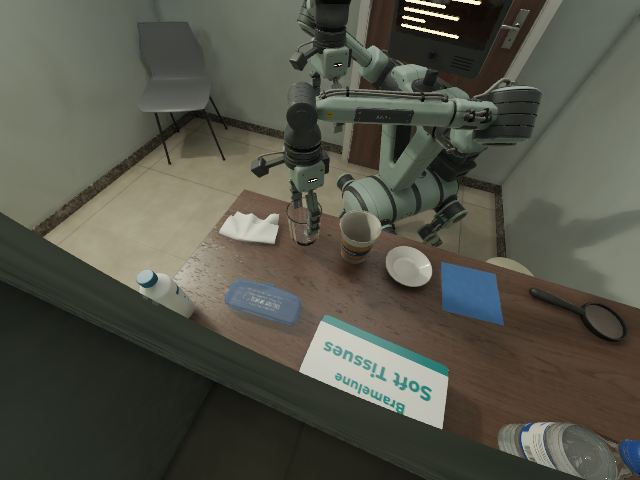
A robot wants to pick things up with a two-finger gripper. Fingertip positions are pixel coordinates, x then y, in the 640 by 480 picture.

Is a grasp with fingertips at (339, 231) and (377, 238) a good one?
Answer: No

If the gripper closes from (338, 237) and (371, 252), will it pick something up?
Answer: No

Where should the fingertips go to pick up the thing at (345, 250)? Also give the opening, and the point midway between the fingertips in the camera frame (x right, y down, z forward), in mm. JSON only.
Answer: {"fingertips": [[336, 242], [375, 251]], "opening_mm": 86, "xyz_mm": [79, 15, 560]}

